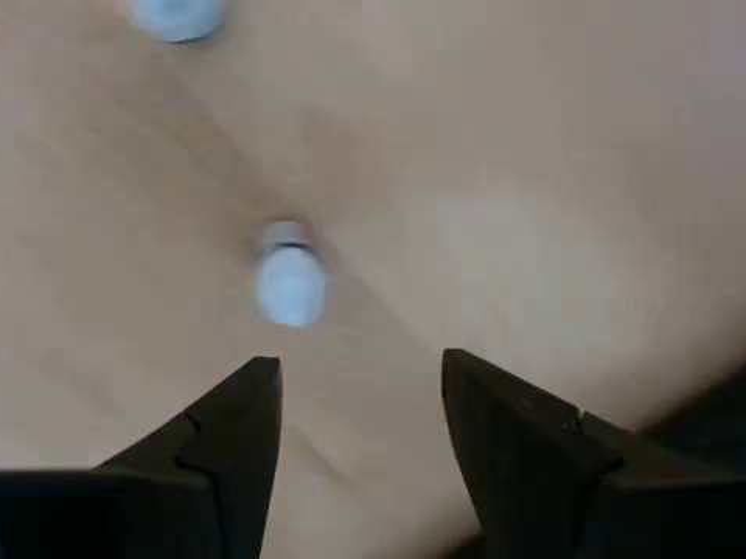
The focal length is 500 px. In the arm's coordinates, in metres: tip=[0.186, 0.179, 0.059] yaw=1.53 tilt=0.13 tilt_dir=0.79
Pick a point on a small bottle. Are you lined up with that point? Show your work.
Small bottle: pixel (289, 274)
Going straight down, the gripper lands at: (327, 247)
Error right in the picture ≈ -0.014 m
Error up in the picture ≈ -0.002 m
Picture right, in the arm's axes = (cos(yaw), sin(yaw)) = (cos(1.53), sin(1.53)) = (0.041, 0.999)
Picture up, in the arm's axes = (-sin(yaw), cos(yaw)) = (-0.999, 0.041)
Move = error right × picture right + error up × picture up = -0.014 × (0.041, 0.999) + (-0.002) × (-0.999, 0.041) = (0.001, -0.014) m
Target = tip + move = (0.186, 0.179) + (0.001, -0.014) = (0.187, 0.165) m
Length of the move = √(0.001² + (-0.014)²) = 0.014 m
Lined up (within 0.02 m)? 0.014 < 0.02, so yes
